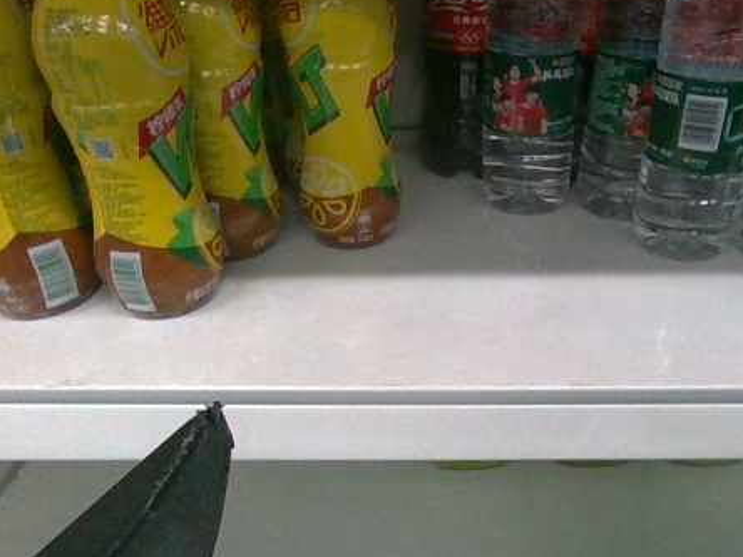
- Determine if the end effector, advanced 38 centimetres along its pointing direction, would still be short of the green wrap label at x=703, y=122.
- No.
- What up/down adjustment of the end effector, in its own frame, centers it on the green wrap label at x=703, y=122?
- Down: 4.4 centimetres.
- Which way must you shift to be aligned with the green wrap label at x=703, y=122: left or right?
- Right.
